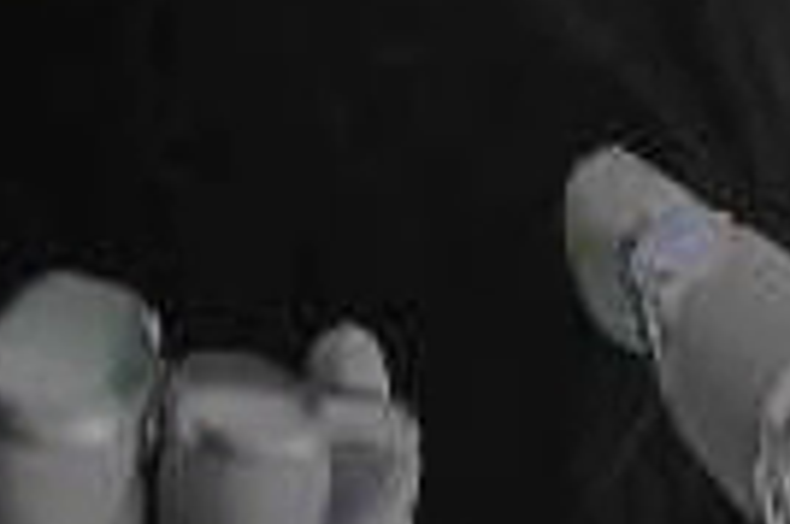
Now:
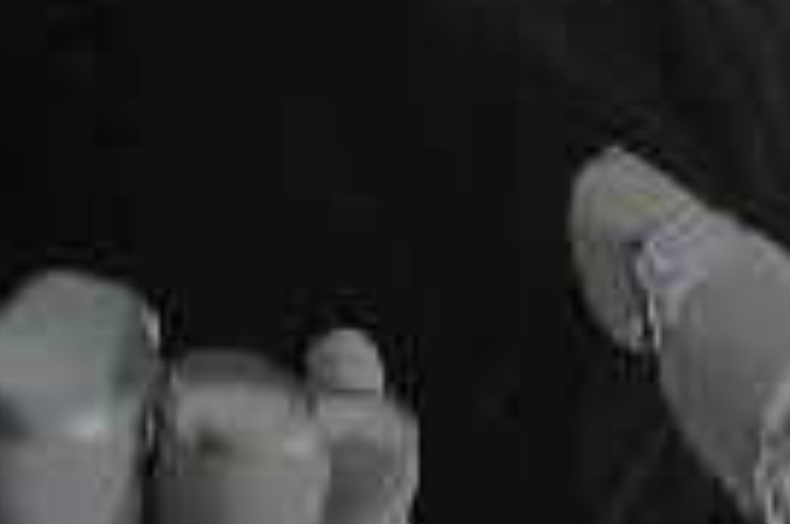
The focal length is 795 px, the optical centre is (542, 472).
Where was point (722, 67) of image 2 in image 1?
[727, 43]
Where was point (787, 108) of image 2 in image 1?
out of view
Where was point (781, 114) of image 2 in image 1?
[784, 92]
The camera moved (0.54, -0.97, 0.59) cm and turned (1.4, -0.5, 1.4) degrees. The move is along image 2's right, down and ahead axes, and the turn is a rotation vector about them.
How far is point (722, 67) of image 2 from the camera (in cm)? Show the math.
Same point in image 1: (727, 43)
Lens distortion: too large to triangulate
Depth by eye ≈ 105.1 cm
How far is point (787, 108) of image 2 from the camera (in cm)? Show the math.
Same point in image 1: out of view, so can't triangulate
Depth by eye ≈ 113.7 cm
